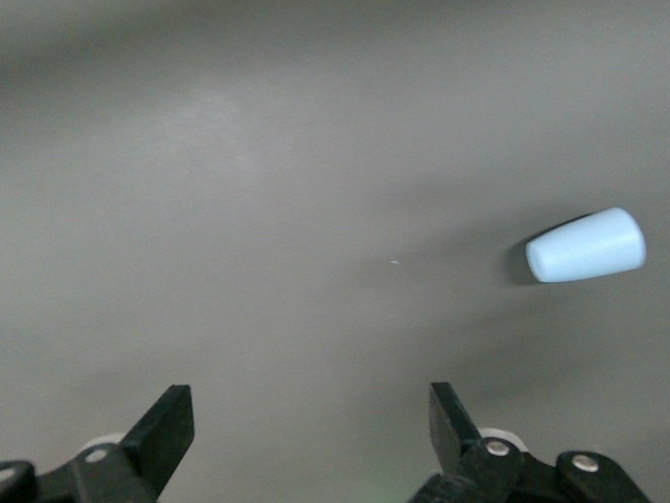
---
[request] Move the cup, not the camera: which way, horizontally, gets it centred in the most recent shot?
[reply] Left.
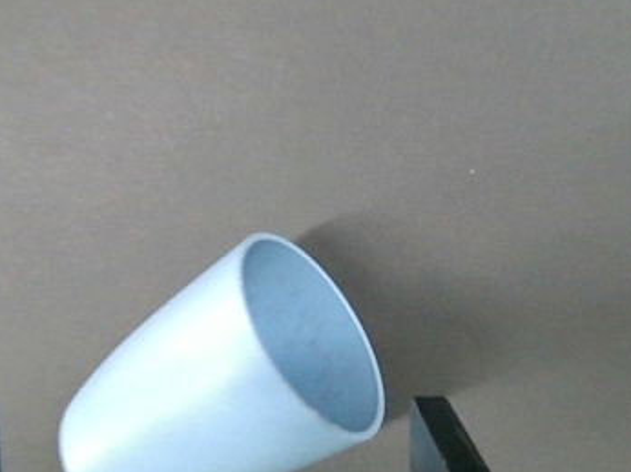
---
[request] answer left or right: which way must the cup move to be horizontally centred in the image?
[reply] Right.
